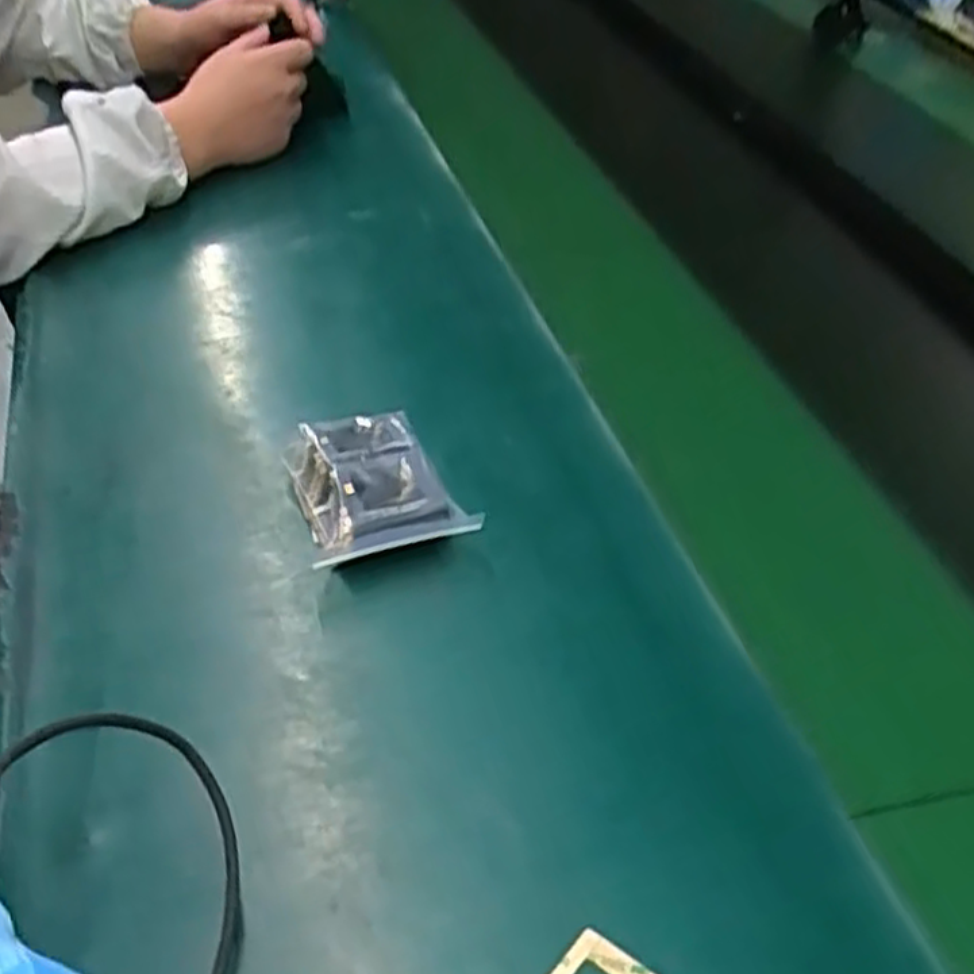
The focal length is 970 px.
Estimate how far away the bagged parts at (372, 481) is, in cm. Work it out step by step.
Edges: (313, 561), (484, 518)
Actual size ≈ 9.6 cm
Size in the image = sqrt((484 - 313)^2 + (561 - 518)^2) = 176 px
Distance from the camera = focal length * actual size / size in the image = 970 * 9.6 / 176 = 52.9 cm
